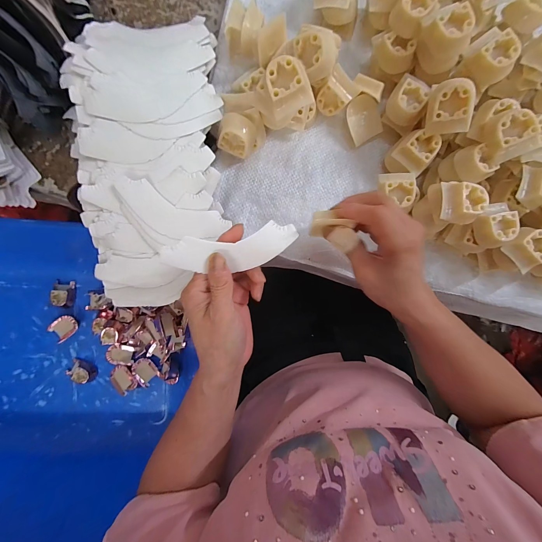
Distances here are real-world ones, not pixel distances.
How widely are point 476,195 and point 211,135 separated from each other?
0.924ft

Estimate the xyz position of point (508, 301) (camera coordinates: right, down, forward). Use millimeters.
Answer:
(308, 40, 338)

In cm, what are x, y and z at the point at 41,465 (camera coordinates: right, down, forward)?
(-46.5, 39.3, 52.7)

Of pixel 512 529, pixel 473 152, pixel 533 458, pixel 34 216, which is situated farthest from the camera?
pixel 34 216

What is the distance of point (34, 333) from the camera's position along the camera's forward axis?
0.531 m

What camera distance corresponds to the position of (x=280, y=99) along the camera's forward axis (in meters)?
0.232

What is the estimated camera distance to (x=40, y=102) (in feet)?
0.839

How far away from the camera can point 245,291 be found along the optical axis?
0.882ft

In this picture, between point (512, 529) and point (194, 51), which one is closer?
point (512, 529)

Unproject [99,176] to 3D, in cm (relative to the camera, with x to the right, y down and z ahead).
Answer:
(-17.1, -9.4, 26.0)

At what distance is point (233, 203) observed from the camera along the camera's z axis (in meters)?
0.302

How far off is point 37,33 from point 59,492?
74.7 centimetres

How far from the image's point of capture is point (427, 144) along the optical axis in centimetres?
28.8

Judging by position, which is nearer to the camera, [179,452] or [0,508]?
[179,452]

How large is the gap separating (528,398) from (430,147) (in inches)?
10.68

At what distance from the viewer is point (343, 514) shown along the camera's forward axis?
7.32 inches

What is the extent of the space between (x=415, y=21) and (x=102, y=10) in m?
0.339

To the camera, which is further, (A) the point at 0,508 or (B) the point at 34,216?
(B) the point at 34,216

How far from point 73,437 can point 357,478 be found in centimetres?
61.6

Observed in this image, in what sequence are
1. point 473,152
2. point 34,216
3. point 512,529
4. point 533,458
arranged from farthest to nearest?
point 34,216 > point 473,152 > point 533,458 > point 512,529

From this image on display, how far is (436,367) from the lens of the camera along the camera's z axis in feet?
0.889

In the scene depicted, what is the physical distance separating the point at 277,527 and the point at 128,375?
1.476ft

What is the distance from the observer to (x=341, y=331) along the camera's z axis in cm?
43.4
